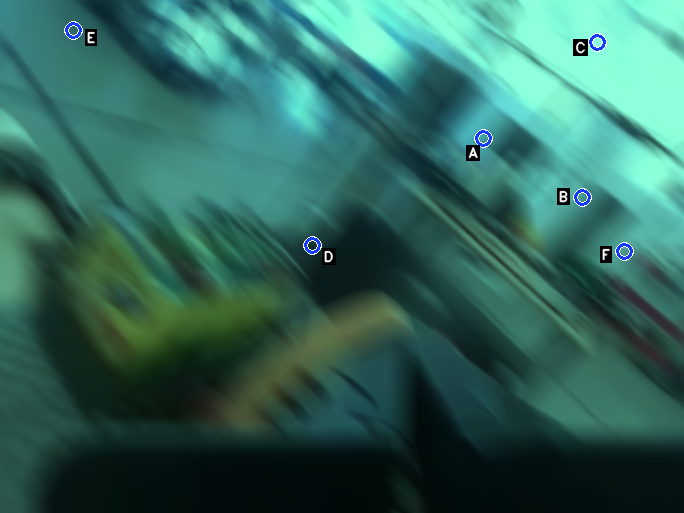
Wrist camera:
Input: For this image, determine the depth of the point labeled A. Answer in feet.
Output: Relative to the camera, the point labeled A sits at a depth of 9.7 feet.
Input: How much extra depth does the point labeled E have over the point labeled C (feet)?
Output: The point labeled E is farther from the camera than the point labeled C by 2.4 feet.
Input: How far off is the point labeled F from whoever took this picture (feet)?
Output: The z-distance from the camera to the point labeled F is 10.0 feet.
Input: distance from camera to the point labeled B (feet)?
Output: The point labeled B sits 9.8 feet from the camera.
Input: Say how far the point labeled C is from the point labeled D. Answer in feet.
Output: The actual distance between the point labeled C and the point labeled D is close to 7.7 feet.
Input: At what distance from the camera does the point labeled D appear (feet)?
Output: The camera is separated from the point labeled D by 9.7 feet.
